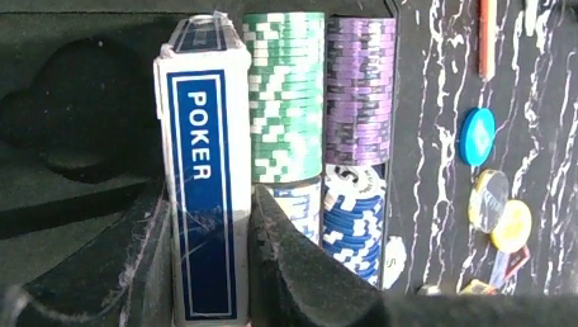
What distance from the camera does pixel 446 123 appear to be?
45.0 cm

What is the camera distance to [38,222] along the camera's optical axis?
166 millimetres

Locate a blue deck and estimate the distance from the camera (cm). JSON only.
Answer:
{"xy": [205, 181], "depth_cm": 11.9}

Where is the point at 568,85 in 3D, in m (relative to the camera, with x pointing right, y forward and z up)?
(0.300, 0.628, 0.086)

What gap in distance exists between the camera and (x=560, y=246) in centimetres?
71.2

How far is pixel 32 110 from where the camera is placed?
0.559ft

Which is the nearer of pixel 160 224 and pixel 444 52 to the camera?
pixel 160 224

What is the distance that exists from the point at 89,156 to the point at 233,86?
3.91 inches

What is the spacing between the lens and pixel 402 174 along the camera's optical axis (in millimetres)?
416

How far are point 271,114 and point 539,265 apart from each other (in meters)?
0.555

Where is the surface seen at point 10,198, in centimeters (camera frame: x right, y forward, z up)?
(-8.8, 16.4, -1.1)

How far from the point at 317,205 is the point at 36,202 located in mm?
115

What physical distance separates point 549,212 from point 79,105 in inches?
23.74

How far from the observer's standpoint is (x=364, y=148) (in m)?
0.258

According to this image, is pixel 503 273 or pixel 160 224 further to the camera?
pixel 503 273

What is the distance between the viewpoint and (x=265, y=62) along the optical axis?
8.24 inches

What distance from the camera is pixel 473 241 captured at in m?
0.529

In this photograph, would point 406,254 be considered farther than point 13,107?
Yes
